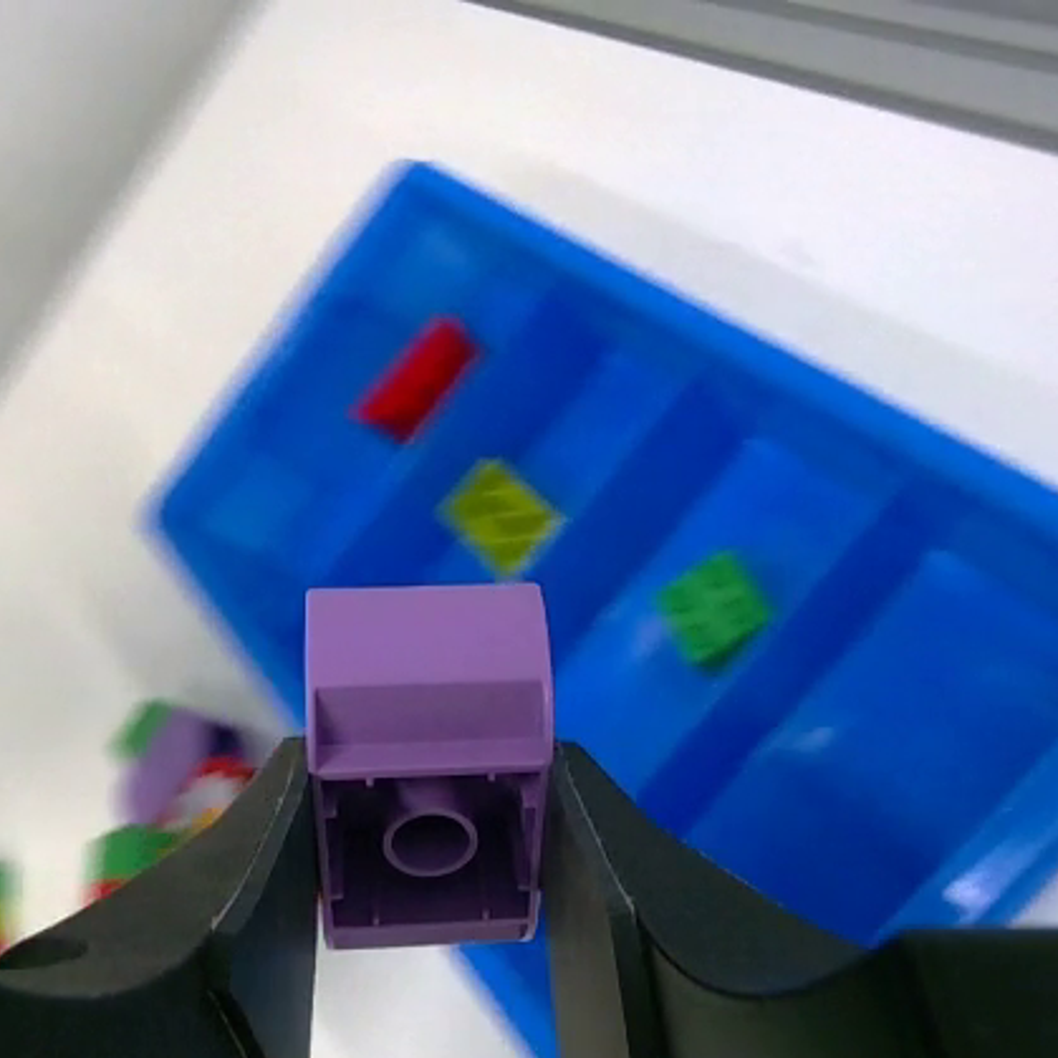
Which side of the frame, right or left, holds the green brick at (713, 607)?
right

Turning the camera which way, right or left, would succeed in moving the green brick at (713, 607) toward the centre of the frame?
right

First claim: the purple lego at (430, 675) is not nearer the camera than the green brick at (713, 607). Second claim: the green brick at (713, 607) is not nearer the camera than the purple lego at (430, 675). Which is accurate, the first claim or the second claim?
the second claim

